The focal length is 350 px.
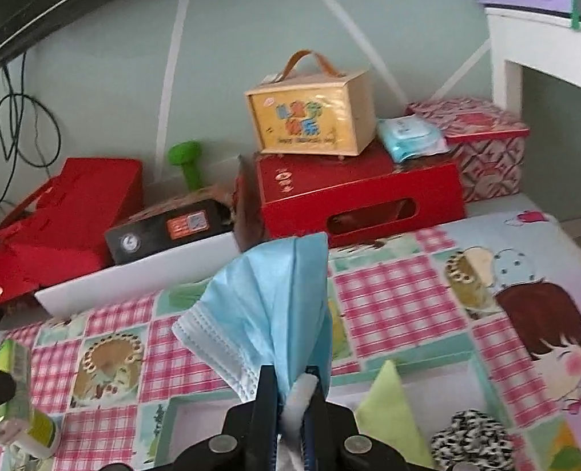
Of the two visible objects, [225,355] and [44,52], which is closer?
[225,355]

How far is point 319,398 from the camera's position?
9.6 cm

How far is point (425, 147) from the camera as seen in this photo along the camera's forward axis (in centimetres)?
53.7

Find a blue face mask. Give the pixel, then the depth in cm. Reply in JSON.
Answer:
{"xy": [273, 310], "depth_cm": 12.2}

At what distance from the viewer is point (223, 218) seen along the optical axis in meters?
0.520

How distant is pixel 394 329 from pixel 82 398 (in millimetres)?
388

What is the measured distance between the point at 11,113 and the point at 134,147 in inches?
13.56

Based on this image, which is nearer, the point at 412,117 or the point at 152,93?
the point at 412,117

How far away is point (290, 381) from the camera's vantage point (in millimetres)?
102

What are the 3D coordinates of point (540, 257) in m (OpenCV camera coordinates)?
(0.315, 0.017, 0.363)

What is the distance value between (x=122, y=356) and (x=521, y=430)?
1.502 feet

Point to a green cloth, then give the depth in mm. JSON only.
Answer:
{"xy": [390, 415], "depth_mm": 250}

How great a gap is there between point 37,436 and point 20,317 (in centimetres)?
56.1

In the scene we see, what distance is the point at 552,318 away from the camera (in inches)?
11.61

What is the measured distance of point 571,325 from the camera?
277mm

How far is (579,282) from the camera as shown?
1.029 ft

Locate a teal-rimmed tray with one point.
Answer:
[416,359]

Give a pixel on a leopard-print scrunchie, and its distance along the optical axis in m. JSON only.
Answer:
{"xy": [478, 444], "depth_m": 0.200}

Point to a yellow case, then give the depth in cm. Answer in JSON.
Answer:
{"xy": [313, 113], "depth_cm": 57.5}

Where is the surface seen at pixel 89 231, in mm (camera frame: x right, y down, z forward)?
(-335, -16, 520)

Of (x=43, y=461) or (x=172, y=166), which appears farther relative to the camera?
(x=172, y=166)

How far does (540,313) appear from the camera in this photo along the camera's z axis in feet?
1.004
